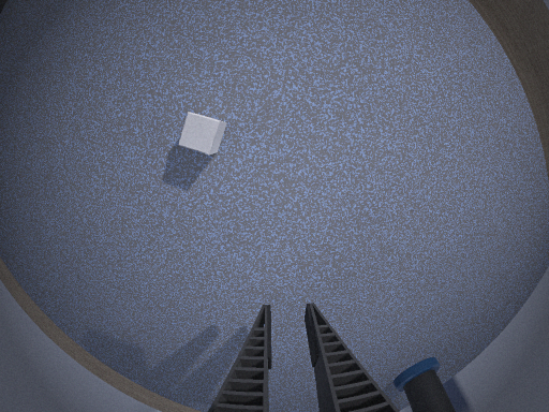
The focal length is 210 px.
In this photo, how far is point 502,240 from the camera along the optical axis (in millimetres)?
160

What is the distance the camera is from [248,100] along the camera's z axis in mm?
122

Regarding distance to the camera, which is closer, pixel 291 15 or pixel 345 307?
pixel 291 15

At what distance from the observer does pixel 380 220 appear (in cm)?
14.8

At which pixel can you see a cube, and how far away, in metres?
[202, 133], 0.109 metres

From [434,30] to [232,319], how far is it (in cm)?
31.2

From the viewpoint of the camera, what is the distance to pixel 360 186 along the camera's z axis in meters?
0.14

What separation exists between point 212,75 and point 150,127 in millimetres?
55

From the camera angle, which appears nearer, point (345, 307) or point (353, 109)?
point (353, 109)

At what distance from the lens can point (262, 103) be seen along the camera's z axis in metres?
0.12

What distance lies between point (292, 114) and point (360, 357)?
0.919ft

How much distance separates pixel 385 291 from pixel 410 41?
213 millimetres

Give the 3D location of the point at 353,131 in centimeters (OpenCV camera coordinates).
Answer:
(5.1, -4.9, 12.8)

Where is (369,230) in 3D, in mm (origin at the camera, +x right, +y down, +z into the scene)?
(71, 18, 150)

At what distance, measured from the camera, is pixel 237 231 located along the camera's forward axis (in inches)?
5.89

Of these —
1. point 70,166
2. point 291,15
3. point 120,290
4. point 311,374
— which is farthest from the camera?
point 311,374

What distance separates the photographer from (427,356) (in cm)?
22.9

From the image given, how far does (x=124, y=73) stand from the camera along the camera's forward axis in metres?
0.11
